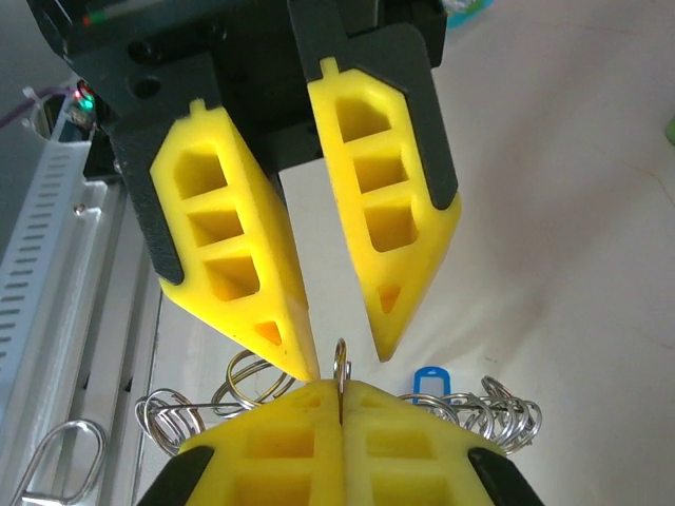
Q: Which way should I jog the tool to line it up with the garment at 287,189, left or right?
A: I can't find the garment in this picture.
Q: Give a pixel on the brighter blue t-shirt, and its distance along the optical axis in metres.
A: I can't see the brighter blue t-shirt here.
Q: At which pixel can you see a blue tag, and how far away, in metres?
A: 429,383, 0.266m
